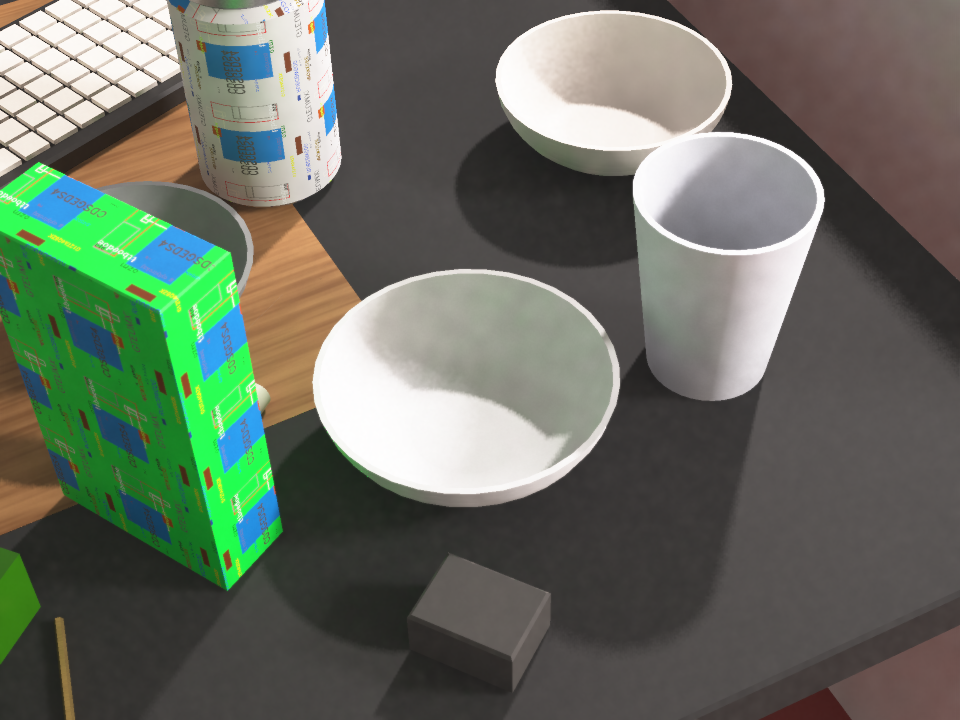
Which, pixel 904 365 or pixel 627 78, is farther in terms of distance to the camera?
pixel 627 78

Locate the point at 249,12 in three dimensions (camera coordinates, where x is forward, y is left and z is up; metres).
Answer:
(0.719, 0.111, 0.167)

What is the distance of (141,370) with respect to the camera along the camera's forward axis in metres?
0.55

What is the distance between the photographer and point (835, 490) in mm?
669

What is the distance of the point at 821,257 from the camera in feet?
2.54

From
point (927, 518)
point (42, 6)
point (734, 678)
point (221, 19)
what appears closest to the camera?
point (734, 678)

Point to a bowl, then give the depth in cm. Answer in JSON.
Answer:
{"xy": [610, 88], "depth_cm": 86.8}

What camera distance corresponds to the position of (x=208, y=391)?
0.56 metres

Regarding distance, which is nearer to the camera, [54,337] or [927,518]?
[54,337]

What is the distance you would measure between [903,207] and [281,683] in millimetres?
549

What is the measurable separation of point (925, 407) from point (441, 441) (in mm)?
228

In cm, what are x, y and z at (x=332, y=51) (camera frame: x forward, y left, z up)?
(91.0, 9.0, 18.8)

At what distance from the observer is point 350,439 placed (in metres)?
0.67

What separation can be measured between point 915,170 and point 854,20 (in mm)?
102

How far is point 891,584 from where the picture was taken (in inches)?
24.96

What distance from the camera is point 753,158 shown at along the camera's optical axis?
0.68 meters

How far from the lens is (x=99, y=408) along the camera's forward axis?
594mm

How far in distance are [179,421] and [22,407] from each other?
185 mm
